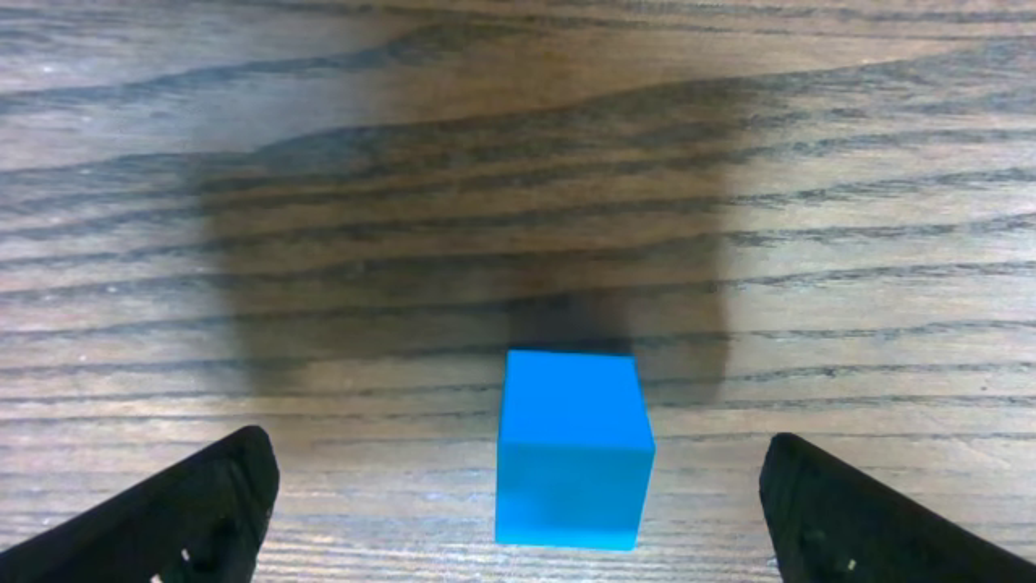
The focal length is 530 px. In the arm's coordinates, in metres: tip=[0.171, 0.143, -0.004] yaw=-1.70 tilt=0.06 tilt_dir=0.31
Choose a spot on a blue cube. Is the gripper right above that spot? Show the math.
Blue cube: at (577, 442)
Where the gripper would land: (517, 460)
Error right in the picture ≈ 0.010 m
Error up in the picture ≈ 0.012 m
Picture right, in the arm's axes = (cos(yaw), sin(yaw)) = (cos(-1.70), sin(-1.70)) = (-0.129, -0.992)
Picture up, in the arm's axes = (-sin(yaw), cos(yaw)) = (0.992, -0.129)
Move = error right × picture right + error up × picture up = 0.010 × (-0.129, -0.992) + 0.012 × (0.992, -0.129) = (0.011, -0.011) m
Target = tip + move = (0.171, 0.143) + (0.011, -0.011) = (0.182, 0.132) m
Length of the move = √(0.011² + (-0.011)²) = 0.016 m
Lined up (within 0.02 m)? 0.016 < 0.02, so yes
